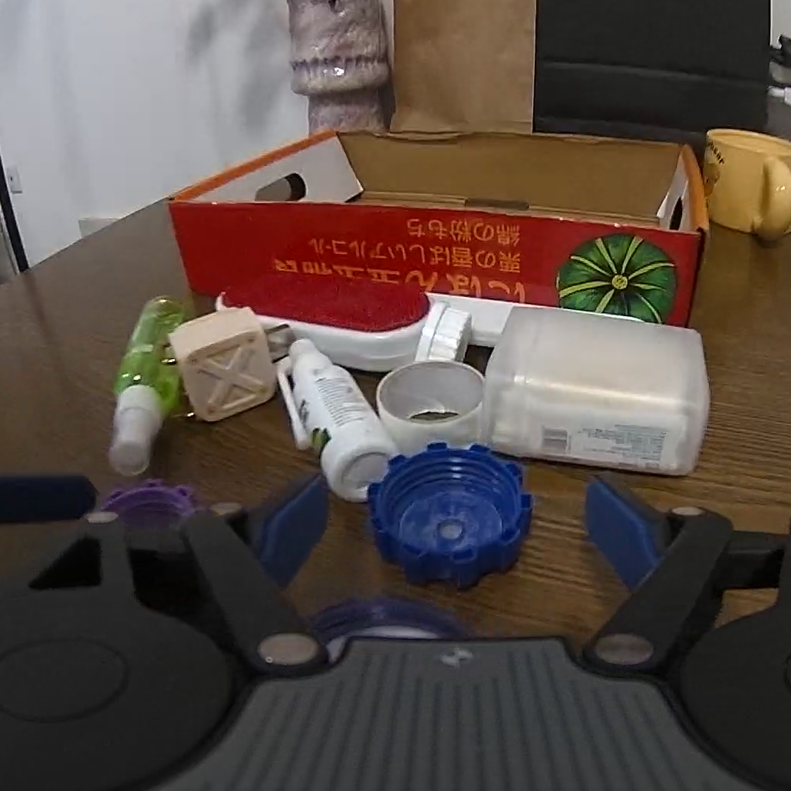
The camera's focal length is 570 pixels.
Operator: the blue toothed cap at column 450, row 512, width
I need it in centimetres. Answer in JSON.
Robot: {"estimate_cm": 5.1}
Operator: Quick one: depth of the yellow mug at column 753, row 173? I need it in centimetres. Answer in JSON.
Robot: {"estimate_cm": 41.6}
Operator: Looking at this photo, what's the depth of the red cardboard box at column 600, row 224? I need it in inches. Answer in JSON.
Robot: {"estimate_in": 10.1}
